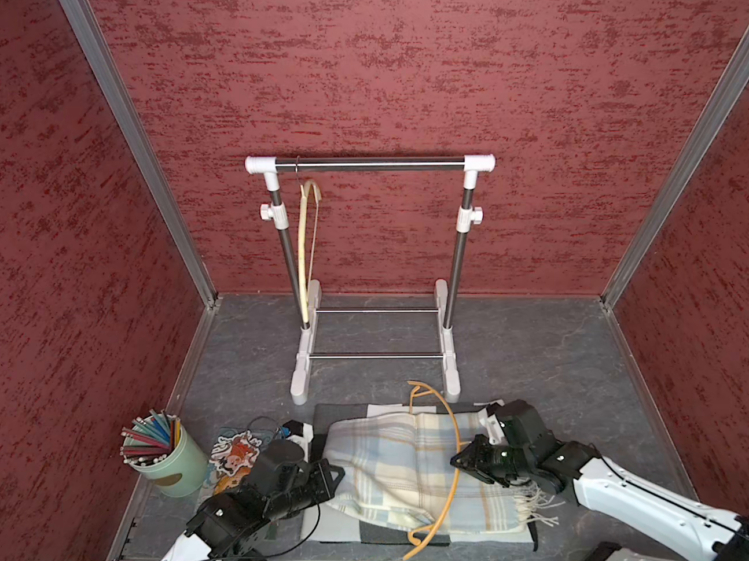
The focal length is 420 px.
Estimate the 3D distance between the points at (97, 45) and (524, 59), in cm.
78.2
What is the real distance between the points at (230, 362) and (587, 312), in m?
0.99
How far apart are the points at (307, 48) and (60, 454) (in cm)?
84.2
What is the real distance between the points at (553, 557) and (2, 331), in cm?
99.1
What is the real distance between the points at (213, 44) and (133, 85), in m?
0.20
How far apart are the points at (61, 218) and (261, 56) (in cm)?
46.1
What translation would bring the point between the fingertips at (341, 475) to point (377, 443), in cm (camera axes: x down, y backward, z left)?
-3.8, -8.5, -6.4
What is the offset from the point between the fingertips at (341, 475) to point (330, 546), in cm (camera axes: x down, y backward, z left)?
14.2, -1.5, 2.4
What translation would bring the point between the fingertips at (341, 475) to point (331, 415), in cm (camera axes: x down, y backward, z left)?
-7.6, -18.9, 4.5
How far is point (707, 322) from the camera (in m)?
0.90
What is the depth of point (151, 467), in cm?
74.3
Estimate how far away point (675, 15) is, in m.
0.74
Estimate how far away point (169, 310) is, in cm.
105.4
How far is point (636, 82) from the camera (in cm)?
82.4
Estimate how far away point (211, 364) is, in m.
1.08
